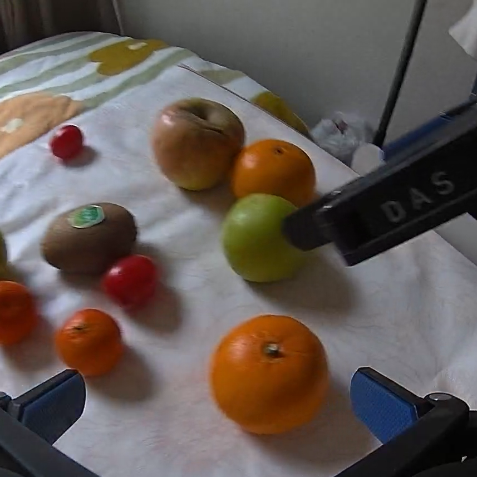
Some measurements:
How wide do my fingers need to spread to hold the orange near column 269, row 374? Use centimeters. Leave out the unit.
5.5
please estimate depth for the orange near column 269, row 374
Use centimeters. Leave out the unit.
17.1
